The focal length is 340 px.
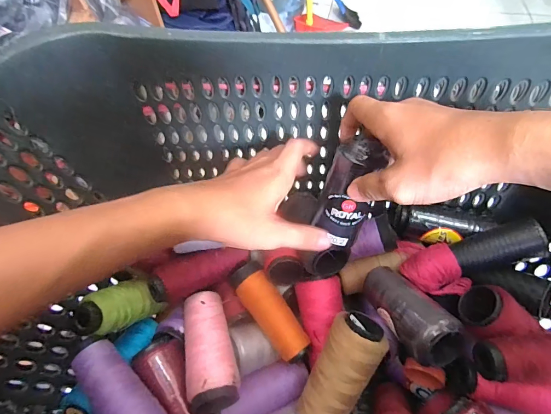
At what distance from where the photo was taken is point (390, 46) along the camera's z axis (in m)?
0.27

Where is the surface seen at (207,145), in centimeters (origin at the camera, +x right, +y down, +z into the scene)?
(-7.6, -6.9, 38.0)

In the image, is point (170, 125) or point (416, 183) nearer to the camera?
point (416, 183)

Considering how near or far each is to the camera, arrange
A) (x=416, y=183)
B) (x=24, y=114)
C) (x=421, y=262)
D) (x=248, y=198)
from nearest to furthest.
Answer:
(x=416, y=183) → (x=248, y=198) → (x=24, y=114) → (x=421, y=262)

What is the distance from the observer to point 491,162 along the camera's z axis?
178 mm

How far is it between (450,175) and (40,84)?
326mm

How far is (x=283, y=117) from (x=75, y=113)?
0.649ft

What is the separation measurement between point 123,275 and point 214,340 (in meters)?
0.15

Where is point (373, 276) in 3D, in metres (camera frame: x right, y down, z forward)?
(0.108, 0.077, 0.368)

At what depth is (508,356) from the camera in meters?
0.27

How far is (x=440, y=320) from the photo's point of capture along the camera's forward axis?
29.8 cm

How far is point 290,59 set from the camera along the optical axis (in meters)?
0.29

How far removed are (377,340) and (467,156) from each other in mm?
194

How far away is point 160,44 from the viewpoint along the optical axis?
285mm

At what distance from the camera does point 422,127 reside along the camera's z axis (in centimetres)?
20.9

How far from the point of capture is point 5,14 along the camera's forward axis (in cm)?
62.5

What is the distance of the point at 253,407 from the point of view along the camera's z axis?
35.2 centimetres

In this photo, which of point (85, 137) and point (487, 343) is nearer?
point (487, 343)

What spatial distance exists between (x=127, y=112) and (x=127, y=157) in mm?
50

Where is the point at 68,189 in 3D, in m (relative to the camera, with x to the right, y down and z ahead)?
(-0.198, -0.017, 0.329)

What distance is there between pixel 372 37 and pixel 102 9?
76.8cm

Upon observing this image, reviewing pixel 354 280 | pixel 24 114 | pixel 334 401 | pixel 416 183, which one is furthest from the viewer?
pixel 354 280
